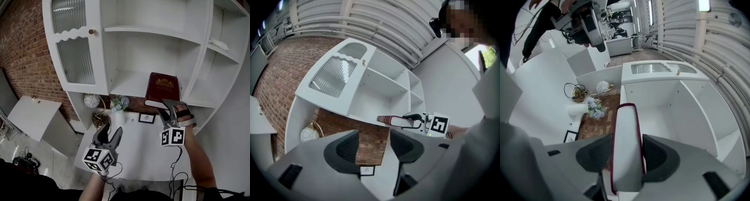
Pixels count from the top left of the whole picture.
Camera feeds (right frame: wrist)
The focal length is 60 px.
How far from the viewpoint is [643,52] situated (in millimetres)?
2279

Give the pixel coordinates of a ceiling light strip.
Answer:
(704, 2)

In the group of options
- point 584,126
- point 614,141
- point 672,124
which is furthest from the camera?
point 584,126

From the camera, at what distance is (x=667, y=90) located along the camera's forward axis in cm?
34.4

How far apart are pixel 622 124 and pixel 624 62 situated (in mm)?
1802

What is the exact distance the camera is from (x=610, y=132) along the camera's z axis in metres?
0.47

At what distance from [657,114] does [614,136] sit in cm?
42.3

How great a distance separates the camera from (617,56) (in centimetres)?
220.5

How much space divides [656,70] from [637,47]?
10.339ft

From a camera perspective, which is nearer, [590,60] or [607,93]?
[607,93]

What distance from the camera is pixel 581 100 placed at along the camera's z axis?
0.62 metres

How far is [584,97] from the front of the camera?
67.0 cm

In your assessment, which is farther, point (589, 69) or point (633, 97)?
point (589, 69)

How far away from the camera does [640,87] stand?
0.33m

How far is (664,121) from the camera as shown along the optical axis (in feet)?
1.27

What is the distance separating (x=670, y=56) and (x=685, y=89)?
6.787ft

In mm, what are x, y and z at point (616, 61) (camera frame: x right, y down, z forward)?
(-264, -1199, 1788)

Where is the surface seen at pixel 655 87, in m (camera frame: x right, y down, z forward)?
(0.167, -0.074, 0.330)
